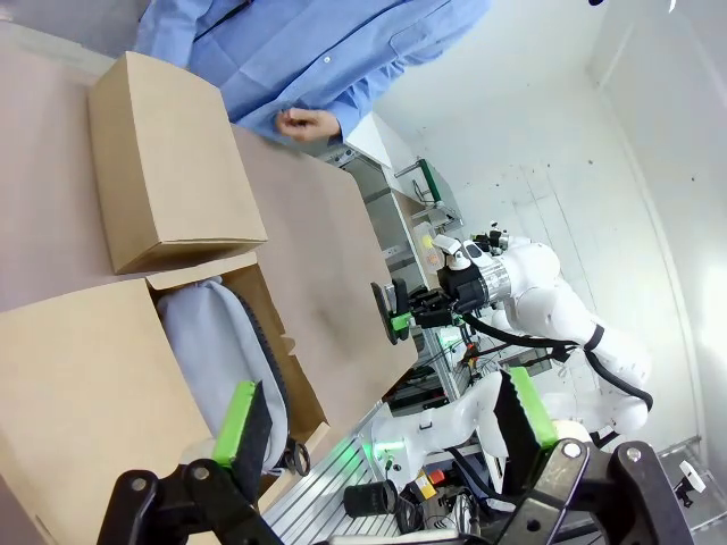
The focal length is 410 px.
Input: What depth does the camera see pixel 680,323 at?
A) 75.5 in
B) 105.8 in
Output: B
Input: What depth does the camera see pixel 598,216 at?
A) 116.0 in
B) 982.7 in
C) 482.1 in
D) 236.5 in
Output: A
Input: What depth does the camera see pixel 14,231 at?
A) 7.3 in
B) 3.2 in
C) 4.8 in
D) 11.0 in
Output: D
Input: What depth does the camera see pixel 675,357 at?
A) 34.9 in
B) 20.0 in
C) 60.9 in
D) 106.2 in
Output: D
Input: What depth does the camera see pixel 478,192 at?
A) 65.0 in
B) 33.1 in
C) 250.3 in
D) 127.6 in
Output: D
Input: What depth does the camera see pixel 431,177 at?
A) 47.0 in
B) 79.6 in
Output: B
